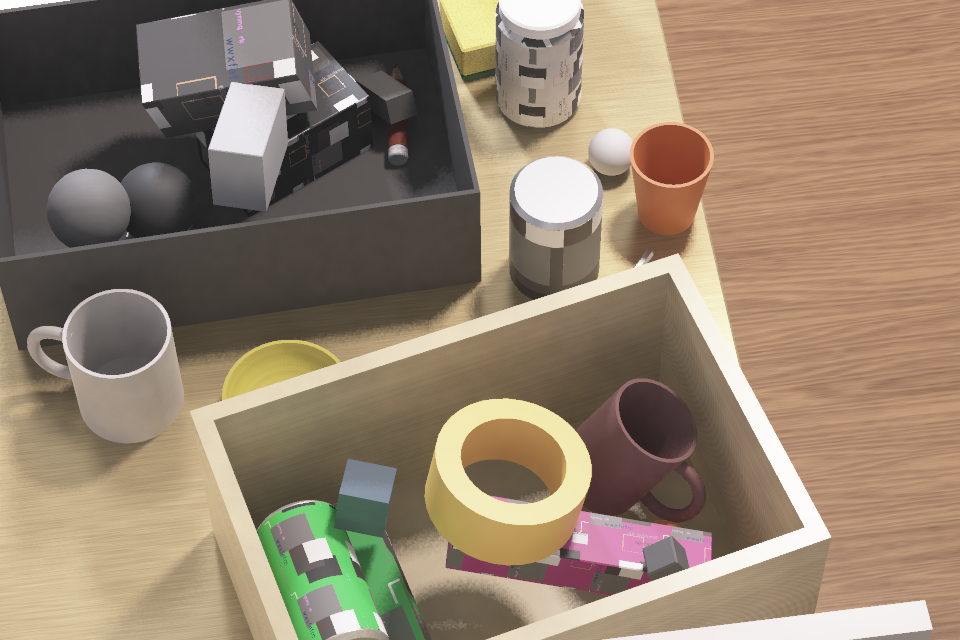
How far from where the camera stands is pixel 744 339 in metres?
2.93

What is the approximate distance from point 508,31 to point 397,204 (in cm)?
20.5

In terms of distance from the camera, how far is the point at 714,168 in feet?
10.09

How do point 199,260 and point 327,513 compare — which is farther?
point 199,260

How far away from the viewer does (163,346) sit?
1.88 meters

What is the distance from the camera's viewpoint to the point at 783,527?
1.75 m

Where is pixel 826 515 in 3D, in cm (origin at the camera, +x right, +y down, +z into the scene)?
(39.2, 22.1, 278.9)

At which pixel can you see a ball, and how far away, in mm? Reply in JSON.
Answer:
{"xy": [610, 151], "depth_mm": 2062}

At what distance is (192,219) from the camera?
201.7 centimetres

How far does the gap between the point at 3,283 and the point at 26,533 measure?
0.640 ft

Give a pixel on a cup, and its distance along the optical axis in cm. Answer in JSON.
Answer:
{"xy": [670, 175], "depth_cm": 206.6}

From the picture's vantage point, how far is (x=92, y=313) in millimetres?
1923

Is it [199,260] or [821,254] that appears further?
[821,254]

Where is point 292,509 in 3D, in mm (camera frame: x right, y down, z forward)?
(-135, 137, 1778)

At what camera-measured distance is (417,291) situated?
2.03 metres

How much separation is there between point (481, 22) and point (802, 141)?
104.1 cm

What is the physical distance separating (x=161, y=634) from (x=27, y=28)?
544mm

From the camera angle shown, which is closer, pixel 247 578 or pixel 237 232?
pixel 247 578

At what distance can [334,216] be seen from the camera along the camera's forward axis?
1924 mm
